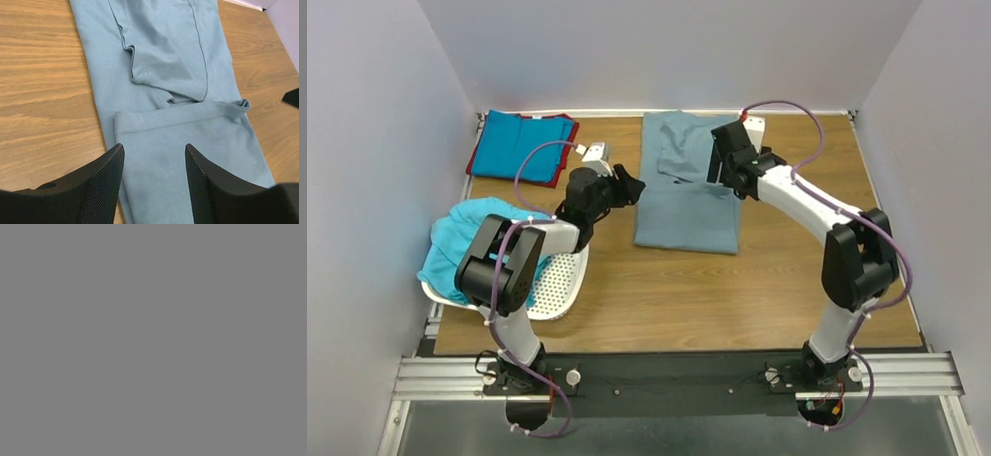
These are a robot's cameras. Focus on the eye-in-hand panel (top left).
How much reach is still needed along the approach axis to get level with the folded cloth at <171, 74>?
about 17.0 cm
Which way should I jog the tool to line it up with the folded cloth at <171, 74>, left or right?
right
